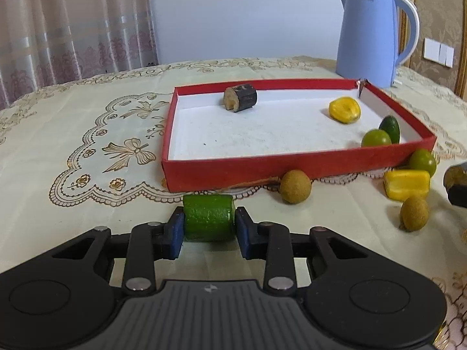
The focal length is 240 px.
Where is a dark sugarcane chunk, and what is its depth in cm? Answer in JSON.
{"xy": [240, 97], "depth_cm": 31.1}
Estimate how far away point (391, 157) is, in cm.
20.0
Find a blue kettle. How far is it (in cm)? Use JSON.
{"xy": [367, 46], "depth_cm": 41.0}
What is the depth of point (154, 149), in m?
0.269
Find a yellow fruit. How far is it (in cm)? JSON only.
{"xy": [344, 109], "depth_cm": 28.9}
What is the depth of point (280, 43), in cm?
109.0
